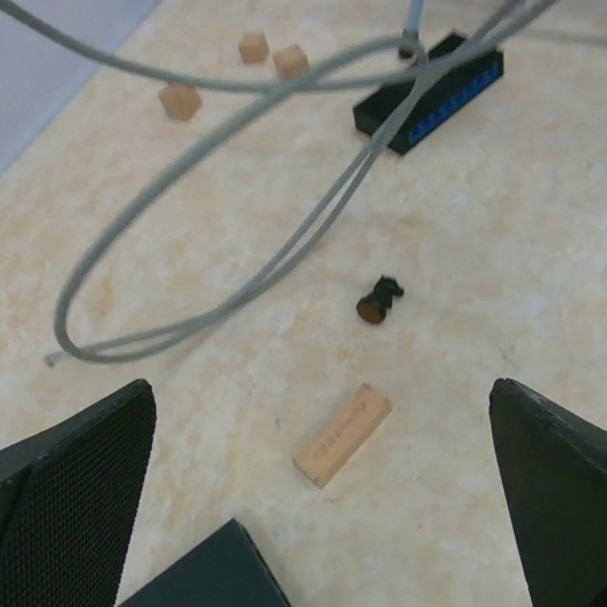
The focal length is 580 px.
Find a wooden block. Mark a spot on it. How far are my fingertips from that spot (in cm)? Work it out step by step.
Where the fingertips would meet: pixel (322, 395), depth ≈ 14.9 cm
Wooden block: pixel (362, 414), depth ≈ 39.9 cm
Ahead = object depth - fingertip depth = 39.9 - 14.9 = 25.0 cm
Right of the fingertips ≈ 2.7 cm
Down from the fingertips ≈ 4.5 cm
Straight-line distance = √(ahead² + right² + down²) = √(25.0² + 2.7² + 4.5²) = 25.5 cm
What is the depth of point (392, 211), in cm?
50.8
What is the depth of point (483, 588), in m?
0.339
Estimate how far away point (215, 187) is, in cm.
58.0
